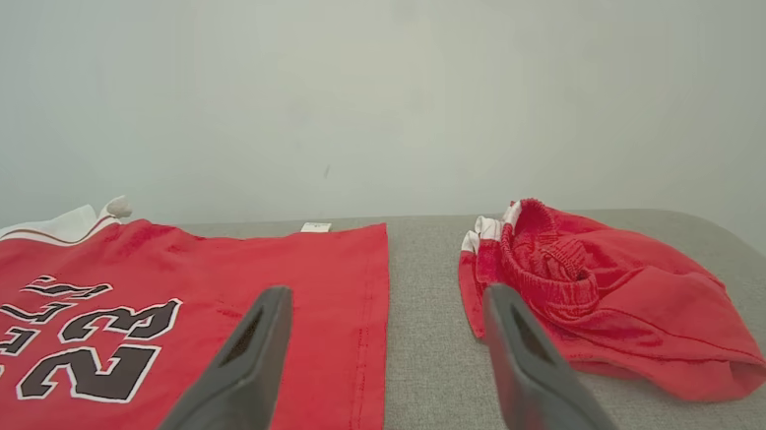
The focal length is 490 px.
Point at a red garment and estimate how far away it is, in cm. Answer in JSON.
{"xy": [633, 307], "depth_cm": 27.2}
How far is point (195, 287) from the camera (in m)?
0.335
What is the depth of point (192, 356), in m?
0.283
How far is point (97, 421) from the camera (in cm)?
25.1
